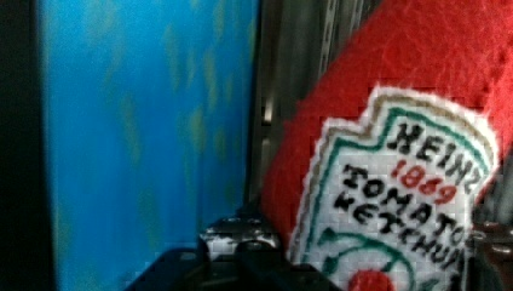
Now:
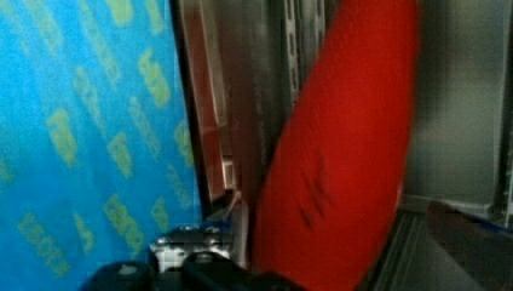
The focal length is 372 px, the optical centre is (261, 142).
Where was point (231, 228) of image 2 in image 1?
on the gripper
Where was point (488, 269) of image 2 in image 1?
on the gripper
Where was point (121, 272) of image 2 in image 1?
on the gripper
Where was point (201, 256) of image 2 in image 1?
on the gripper
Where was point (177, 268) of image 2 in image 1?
on the gripper
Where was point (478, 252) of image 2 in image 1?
on the gripper
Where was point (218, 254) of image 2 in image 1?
on the gripper
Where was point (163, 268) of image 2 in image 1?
on the gripper
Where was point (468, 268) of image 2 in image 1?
on the gripper
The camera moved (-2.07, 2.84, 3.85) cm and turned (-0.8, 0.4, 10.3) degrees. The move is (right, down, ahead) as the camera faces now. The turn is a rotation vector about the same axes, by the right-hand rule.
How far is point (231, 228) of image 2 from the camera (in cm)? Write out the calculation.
Same point in image 1: it moves with the camera, so can't triangulate
Estimated depth ≈ 12.5 cm
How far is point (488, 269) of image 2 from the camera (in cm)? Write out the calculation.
Same point in image 1: it moves with the camera, so can't triangulate
Estimated depth ≈ 12.6 cm
